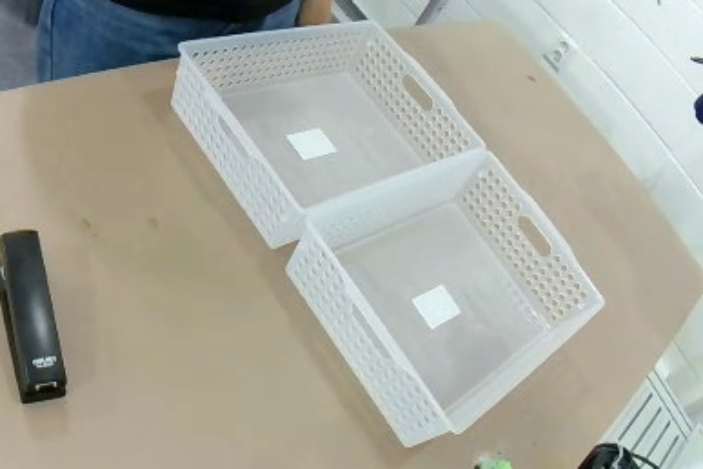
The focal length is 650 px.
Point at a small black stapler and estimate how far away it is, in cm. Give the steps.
Position in the image: (22, 282)
Edge pixels: (12, 233), (45, 399)
Span in the image = sqrt((45 - 12)**2 + (399 - 233)**2) = 169 px
Actual span ~ 11.8 cm
Distance = focal length * actual span / span in the image = 650 * 11.8 / 169 = 45.4 cm
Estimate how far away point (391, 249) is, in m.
0.654
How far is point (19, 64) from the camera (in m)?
1.751
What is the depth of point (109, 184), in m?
0.558
